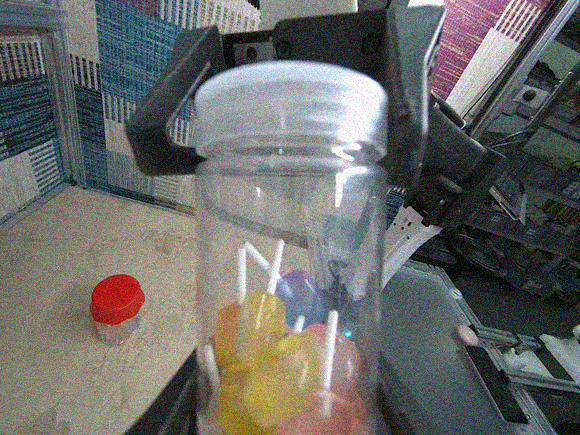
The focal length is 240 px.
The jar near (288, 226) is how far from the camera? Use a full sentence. Seen from the camera, the jar near (288, 226) lies at a depth of 58 millimeters.
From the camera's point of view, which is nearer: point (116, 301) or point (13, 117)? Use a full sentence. Between point (116, 301) and point (13, 117), the one closer to the camera is point (116, 301).
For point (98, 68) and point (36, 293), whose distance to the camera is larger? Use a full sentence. Of point (98, 68) and point (36, 293), the one farther from the camera is point (98, 68).
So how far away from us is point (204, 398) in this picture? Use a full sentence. The camera is separated from point (204, 398) by 67 millimeters.
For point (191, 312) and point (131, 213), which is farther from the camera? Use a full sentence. From the camera's viewpoint, the farther of point (191, 312) and point (131, 213) is point (131, 213).
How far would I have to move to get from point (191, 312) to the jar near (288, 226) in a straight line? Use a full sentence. The real-world distance between point (191, 312) and the jar near (288, 226) is approximately 525 millimeters.
